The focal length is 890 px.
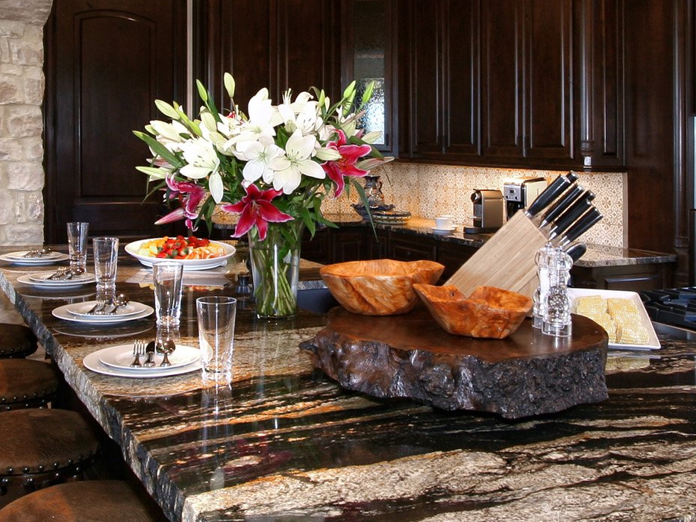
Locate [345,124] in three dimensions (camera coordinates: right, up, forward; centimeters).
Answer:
(0, 33, 214)

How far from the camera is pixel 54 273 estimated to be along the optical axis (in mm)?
3044

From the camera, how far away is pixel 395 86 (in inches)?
230

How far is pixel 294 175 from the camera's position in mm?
2005

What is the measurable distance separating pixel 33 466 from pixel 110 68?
160 inches

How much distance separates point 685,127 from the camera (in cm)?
416

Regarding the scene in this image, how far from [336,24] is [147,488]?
5.02 metres

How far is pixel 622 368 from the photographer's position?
67.7 inches

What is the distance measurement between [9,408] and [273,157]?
1129 mm

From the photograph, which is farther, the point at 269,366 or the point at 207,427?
the point at 269,366

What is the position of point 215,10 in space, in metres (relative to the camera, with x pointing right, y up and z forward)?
(-0.80, 1.56, 5.59)

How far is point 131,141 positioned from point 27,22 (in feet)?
2.94

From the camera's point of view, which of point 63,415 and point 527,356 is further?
point 63,415

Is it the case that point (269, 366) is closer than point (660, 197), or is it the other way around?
point (269, 366)

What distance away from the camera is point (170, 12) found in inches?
229

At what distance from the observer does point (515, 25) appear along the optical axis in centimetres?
481

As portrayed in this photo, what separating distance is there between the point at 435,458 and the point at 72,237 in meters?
2.09

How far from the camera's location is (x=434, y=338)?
1485mm

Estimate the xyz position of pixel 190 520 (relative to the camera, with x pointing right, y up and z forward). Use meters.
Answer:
(-0.17, -0.29, 1.06)

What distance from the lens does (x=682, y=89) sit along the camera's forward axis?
4136mm

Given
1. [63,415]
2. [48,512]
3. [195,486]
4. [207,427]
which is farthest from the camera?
[63,415]

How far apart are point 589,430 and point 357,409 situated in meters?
0.38

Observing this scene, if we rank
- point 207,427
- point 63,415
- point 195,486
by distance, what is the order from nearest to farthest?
point 195,486 < point 207,427 < point 63,415
